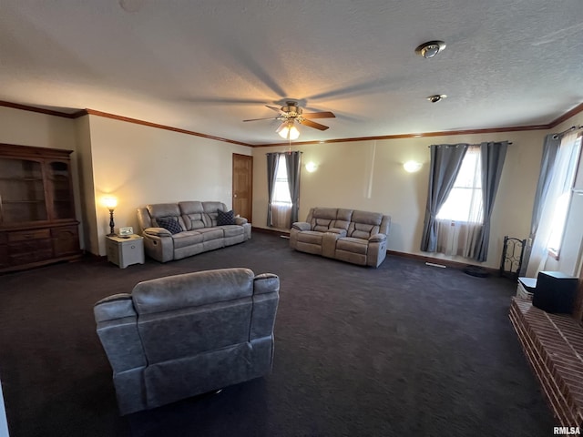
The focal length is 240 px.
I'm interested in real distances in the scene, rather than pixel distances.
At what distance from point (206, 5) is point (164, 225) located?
3.96m

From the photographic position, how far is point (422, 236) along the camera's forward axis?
496 centimetres

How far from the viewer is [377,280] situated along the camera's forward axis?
3889mm

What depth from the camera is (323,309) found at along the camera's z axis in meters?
2.96

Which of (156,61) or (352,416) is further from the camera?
(156,61)

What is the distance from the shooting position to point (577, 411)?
1426 millimetres

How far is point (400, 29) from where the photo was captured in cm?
162

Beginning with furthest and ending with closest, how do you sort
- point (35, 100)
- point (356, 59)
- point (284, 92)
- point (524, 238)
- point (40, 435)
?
point (524, 238), point (35, 100), point (284, 92), point (356, 59), point (40, 435)

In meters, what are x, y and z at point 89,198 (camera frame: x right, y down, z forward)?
(-3.54, -0.34, 4.28)

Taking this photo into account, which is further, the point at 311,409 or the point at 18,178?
the point at 18,178

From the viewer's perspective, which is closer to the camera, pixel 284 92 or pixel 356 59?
pixel 356 59

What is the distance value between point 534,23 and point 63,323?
14.9 feet

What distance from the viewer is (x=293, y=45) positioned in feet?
6.09

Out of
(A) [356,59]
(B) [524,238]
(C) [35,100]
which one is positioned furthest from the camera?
(B) [524,238]

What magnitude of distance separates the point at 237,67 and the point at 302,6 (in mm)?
955

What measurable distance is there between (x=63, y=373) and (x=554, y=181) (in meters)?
5.90

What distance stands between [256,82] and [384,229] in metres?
3.72

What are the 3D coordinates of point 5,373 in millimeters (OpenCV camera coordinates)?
(-2180, 1186, 1865)

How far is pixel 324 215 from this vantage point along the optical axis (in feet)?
18.7

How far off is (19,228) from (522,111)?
7238 mm

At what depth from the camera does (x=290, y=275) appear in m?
3.97

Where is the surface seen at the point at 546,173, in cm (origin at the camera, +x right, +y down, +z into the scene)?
(375, -66, 360)

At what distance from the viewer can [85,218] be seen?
449 cm
